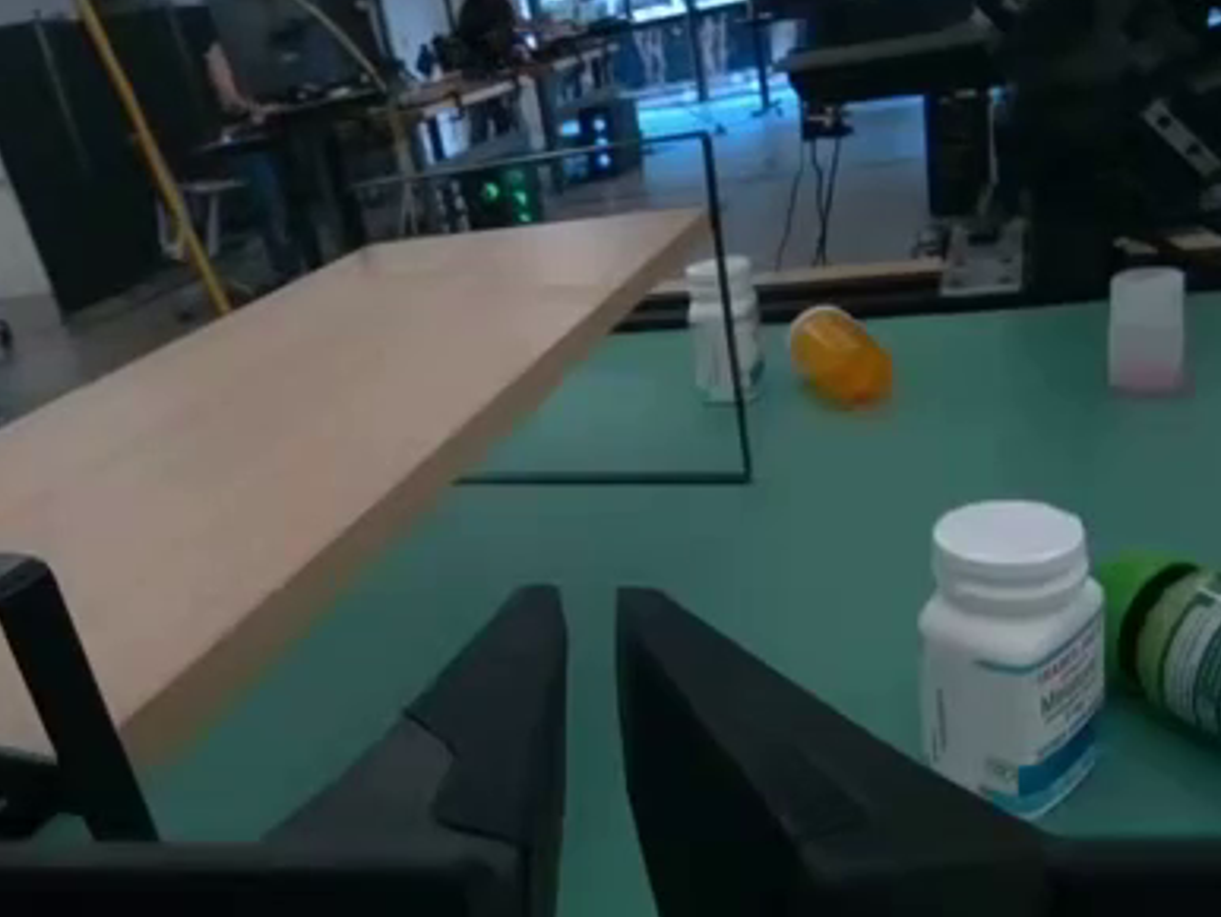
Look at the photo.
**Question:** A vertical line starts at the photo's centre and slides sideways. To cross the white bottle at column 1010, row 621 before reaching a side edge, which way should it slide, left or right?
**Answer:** right

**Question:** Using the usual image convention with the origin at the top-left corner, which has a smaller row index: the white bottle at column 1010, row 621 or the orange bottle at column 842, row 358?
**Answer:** the orange bottle

